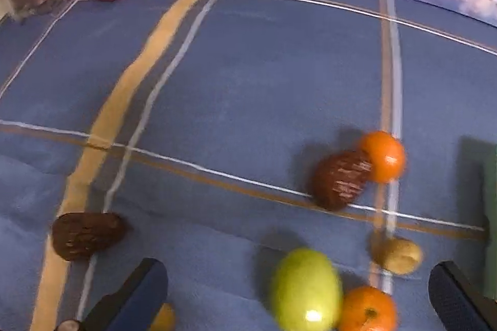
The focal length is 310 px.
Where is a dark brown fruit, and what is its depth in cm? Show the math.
Location: (340, 176)
Edges: (311, 191), (371, 169)
Apparent size = √((371 - 311)² + (191 - 169)²) = 64 px
Physical size ≈ 3.9 cm
Depth = focal length × physical size / apparent size = 310 × 3.9 / 64 = 18.9 cm
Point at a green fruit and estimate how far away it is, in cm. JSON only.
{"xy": [305, 292], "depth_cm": 15.1}
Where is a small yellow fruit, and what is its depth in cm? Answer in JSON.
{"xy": [163, 324], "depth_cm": 15.2}
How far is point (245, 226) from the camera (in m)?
0.199
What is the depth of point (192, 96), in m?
0.245
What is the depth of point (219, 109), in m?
0.240
